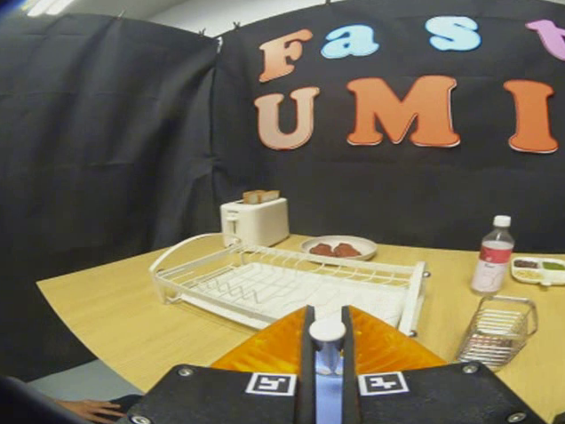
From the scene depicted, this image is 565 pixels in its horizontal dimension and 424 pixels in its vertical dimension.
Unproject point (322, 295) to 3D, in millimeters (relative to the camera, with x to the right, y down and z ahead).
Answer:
(67, 140, 529)

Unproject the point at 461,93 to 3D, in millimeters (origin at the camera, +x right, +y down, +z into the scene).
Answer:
(429, -319, 665)

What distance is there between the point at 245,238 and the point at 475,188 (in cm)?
58.8

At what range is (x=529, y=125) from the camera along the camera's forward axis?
0.57 m

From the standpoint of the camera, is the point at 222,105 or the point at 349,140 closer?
the point at 349,140

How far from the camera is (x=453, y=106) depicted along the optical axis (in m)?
0.68

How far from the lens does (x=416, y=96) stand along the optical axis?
73.7cm

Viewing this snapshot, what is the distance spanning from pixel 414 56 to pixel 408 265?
55.6cm

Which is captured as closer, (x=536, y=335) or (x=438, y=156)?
(x=536, y=335)

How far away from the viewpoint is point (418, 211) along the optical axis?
0.77m

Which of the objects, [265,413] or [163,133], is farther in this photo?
[163,133]

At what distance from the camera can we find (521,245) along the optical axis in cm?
61.3

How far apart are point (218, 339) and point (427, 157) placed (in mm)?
644

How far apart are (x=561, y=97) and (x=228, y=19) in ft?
4.15

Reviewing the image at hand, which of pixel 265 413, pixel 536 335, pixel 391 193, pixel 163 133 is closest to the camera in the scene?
pixel 265 413

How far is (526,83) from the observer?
1.812ft

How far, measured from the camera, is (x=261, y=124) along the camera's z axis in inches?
41.36

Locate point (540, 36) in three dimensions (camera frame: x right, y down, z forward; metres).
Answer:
(0.637, -0.525, 0.489)

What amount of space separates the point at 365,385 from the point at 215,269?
66.2 centimetres

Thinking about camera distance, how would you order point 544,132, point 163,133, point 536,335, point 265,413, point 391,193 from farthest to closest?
point 163,133 > point 391,193 > point 544,132 > point 536,335 > point 265,413

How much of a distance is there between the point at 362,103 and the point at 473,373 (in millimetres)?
851

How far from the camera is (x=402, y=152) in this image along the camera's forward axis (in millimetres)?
779

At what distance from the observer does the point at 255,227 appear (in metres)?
0.80
